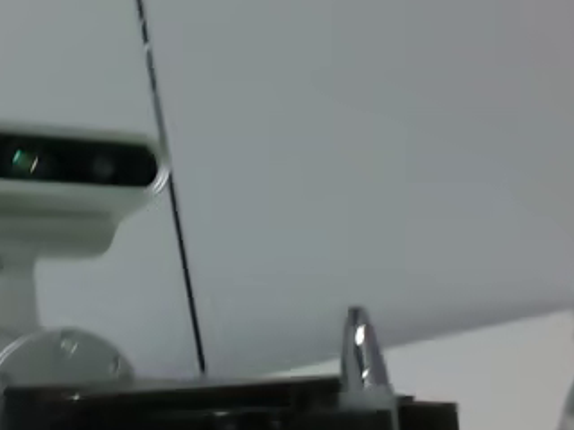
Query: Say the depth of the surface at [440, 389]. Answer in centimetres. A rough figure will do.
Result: 73 centimetres
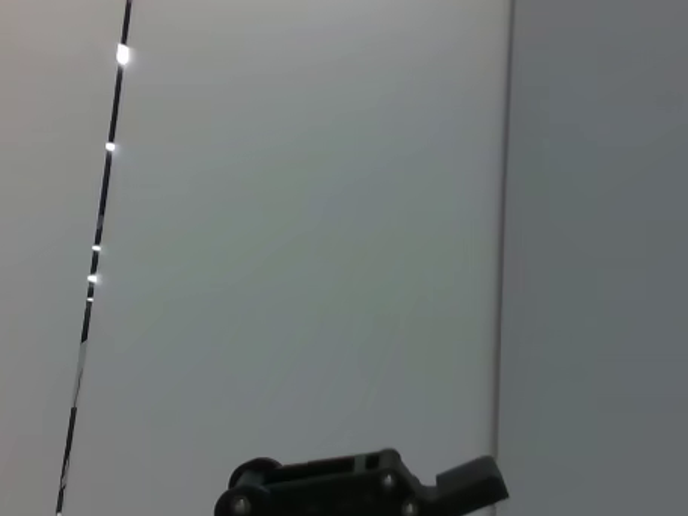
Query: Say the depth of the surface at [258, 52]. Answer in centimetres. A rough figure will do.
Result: 78 centimetres
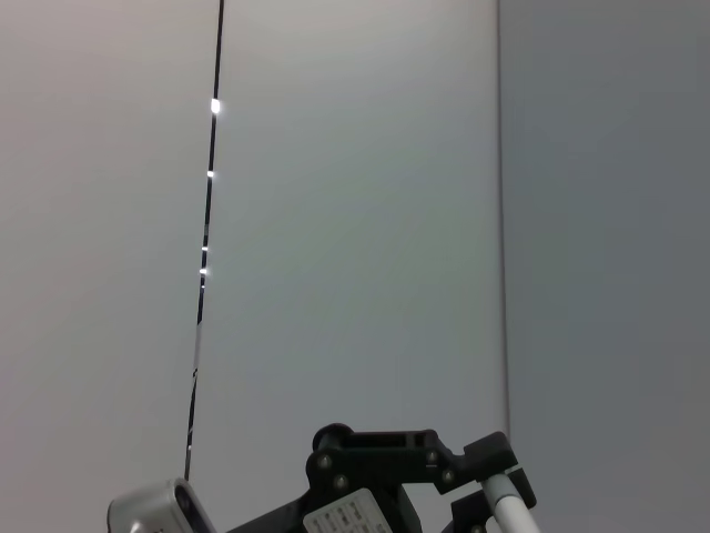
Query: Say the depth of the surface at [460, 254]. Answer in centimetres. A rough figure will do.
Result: 79 centimetres
